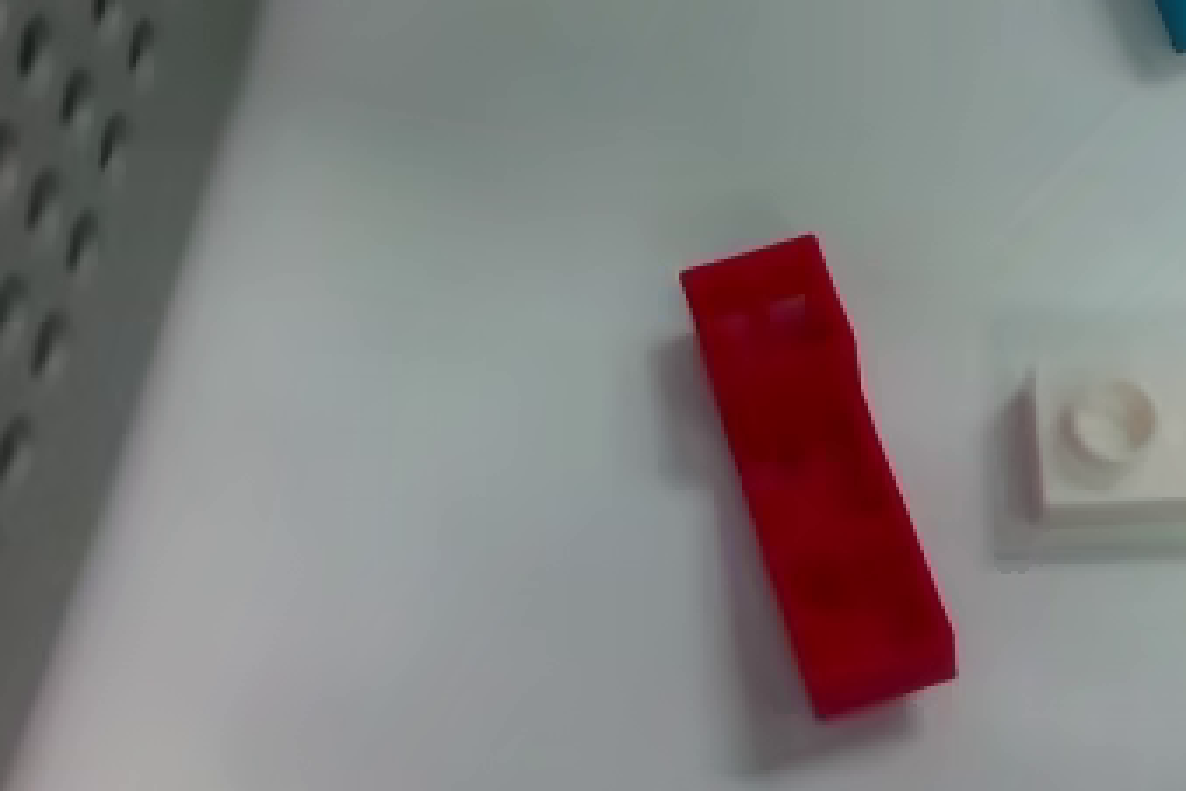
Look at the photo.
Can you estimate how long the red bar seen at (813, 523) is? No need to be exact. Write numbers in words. five centimetres
